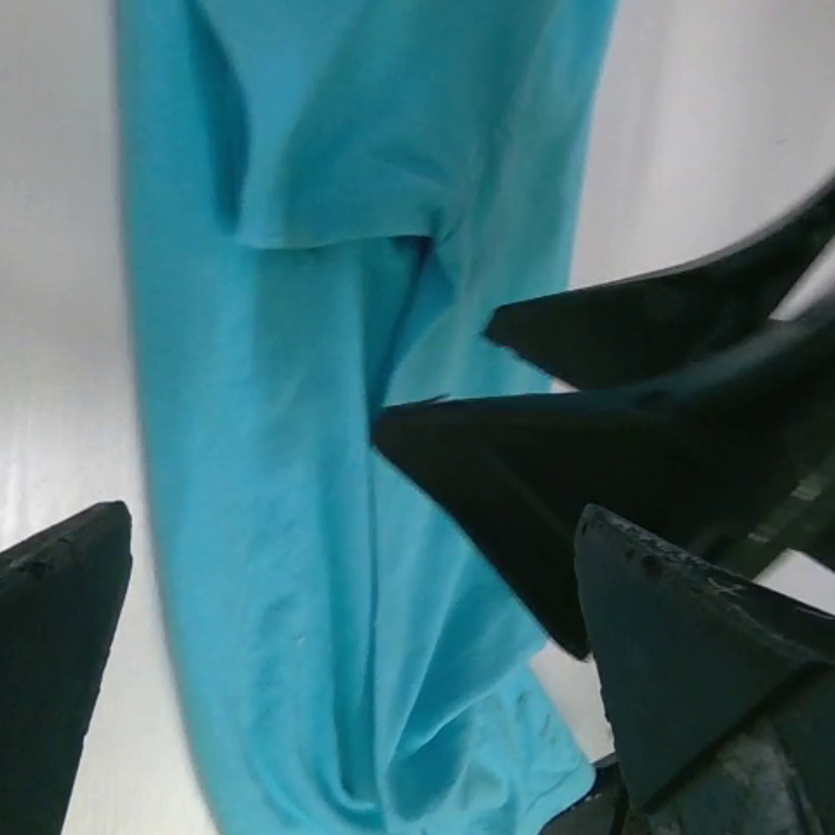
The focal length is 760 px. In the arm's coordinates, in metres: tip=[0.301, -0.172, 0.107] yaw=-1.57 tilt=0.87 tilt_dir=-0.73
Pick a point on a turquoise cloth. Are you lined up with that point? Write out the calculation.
Turquoise cloth: at (310, 435)
Going straight down, the gripper lands at: (117, 408)
Error right in the picture ≈ 0.067 m
Error up in the picture ≈ -0.020 m
Picture right, in the arm's axes = (cos(yaw), sin(yaw)) = (cos(-1.57), sin(-1.57)) = (0.001, -1.000)
Picture up, in the arm's axes = (-sin(yaw), cos(yaw)) = (1.000, 0.001)
Move = error right × picture right + error up × picture up = 0.067 × (0.001, -1.000) + (-0.020) × (1.000, 0.001) = (-0.020, -0.067) m
Goal = tip + move = (0.301, -0.172) + (-0.020, -0.067) = (0.281, -0.239) m
Distance to move = √((-0.020)² + (-0.067)²) = 0.070 m
Lined up (within 0.02 m)? 0.070 ≥ 0.02, so no
